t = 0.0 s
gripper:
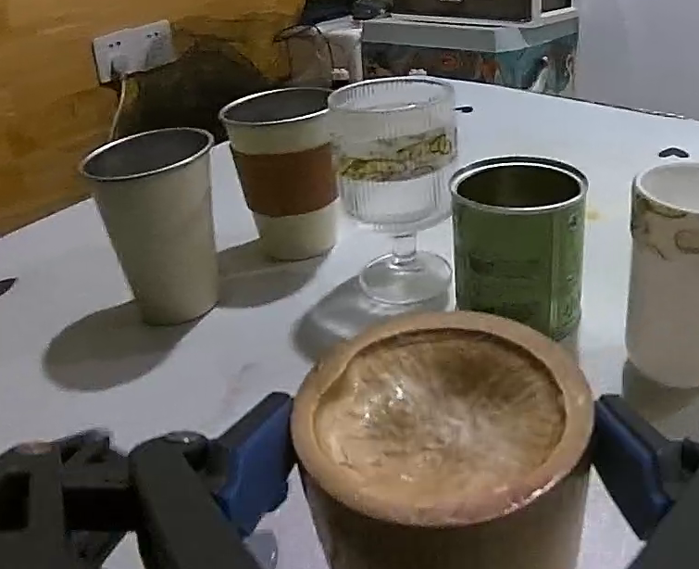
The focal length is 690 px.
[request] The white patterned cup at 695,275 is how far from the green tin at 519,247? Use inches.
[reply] 3.6 in
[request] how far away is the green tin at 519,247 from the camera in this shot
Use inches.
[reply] 13.2 in
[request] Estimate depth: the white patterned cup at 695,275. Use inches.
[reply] 10.7 in
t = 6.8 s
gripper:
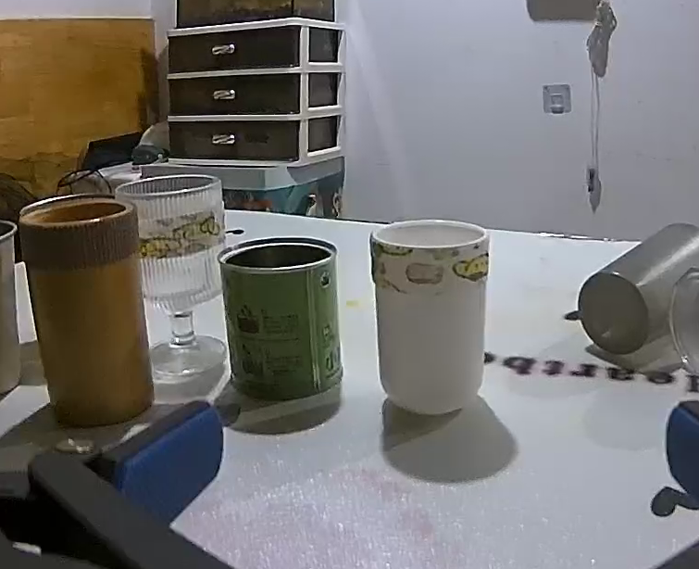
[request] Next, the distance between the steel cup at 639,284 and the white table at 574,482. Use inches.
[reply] 6.4 in
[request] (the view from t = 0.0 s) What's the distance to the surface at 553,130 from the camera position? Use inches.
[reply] 26.1 in
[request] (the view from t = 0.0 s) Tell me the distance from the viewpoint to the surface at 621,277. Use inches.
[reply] 16.2 in
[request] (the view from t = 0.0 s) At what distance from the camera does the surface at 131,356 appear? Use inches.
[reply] 15.8 in
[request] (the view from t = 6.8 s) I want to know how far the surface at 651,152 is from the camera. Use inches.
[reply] 47.8 in
